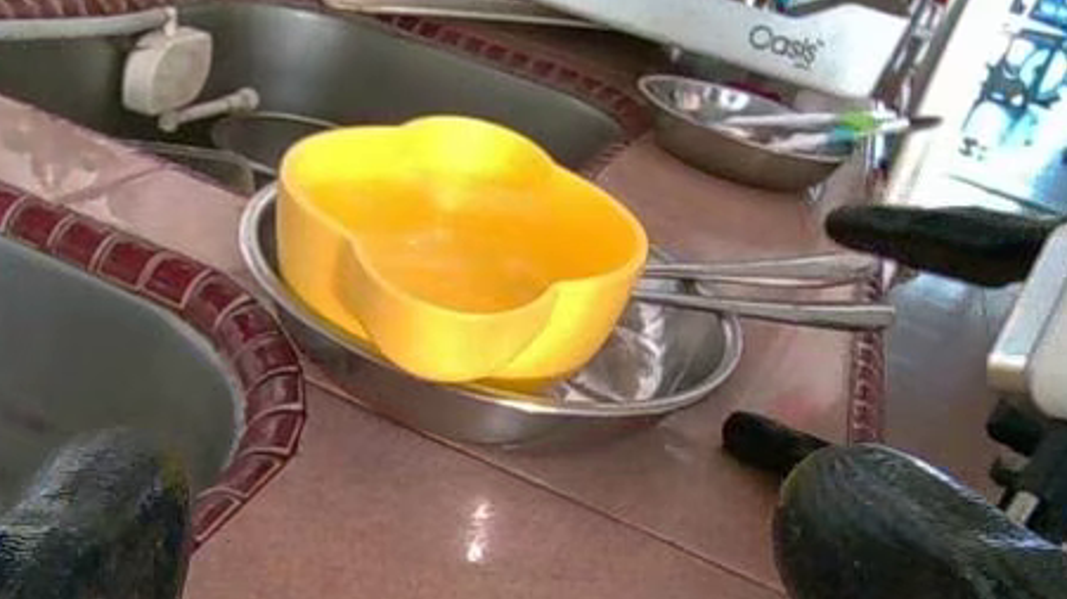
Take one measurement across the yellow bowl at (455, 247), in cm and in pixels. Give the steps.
Real size ≈ 11.0 cm
Opposite edges: (297, 147), (602, 341)
Apparent size = √((602 − 297)² + (341 − 147)²) = 361 px
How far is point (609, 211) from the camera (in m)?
0.307
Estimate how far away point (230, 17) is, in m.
0.706
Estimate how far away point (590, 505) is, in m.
0.272
